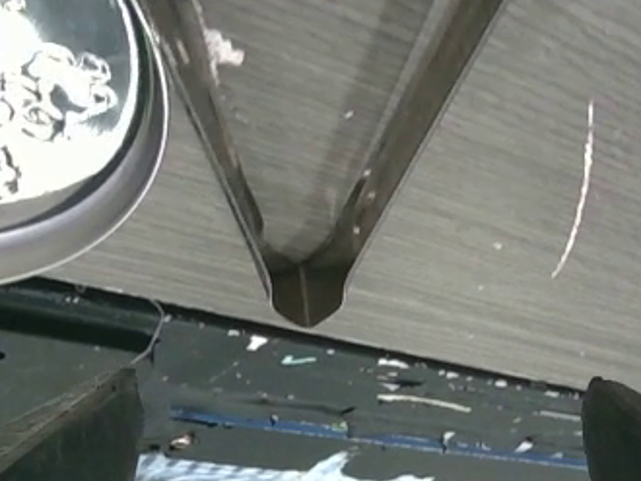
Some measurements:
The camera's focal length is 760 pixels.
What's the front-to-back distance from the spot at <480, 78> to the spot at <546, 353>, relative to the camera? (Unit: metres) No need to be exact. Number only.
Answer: 0.11
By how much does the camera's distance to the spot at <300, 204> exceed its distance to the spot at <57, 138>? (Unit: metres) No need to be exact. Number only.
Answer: 0.03
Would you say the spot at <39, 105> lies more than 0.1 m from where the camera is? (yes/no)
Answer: yes
